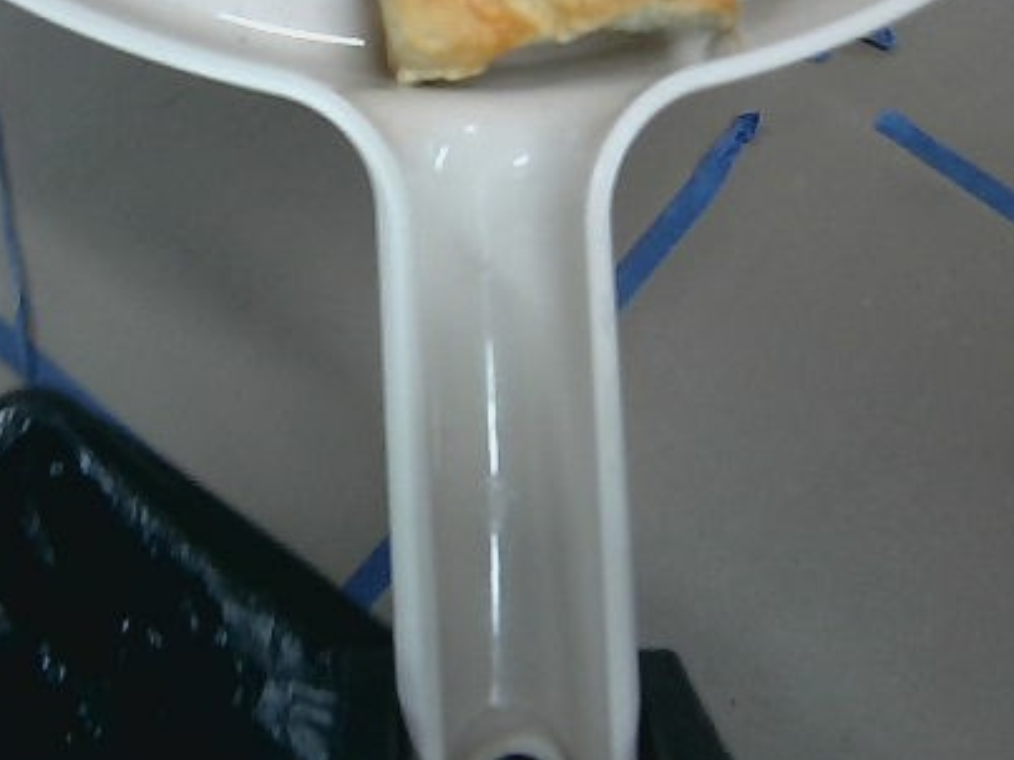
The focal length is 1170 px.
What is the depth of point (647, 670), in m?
0.152
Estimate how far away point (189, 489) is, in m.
0.324
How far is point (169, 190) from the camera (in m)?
0.372
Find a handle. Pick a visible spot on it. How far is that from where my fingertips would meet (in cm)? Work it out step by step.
Where the fingertips would meet: at (509, 732), depth ≈ 16.0 cm
Handle: at (509, 542), depth ≈ 14.8 cm
Ahead = object depth − fingertip depth = 14.8 − 16.0 = -1.2 cm
Right of the fingertips ≈ -0.1 cm
Down from the fingertips ≈ -2.9 cm
Straight-line distance = √(ahead² + right² + down²) = √((-1.2)² + (-0.1)² + (-2.9)²) = 3.1 cm
